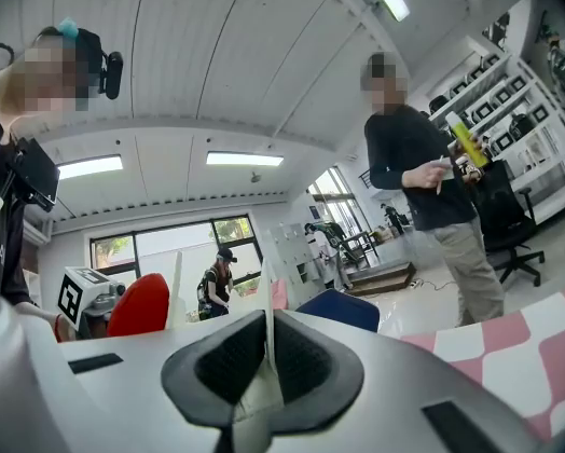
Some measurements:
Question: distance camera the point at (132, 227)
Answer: 2.52 m

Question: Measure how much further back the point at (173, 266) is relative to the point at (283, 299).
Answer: 1.01 m

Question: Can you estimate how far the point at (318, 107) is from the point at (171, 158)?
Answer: 2.38 m

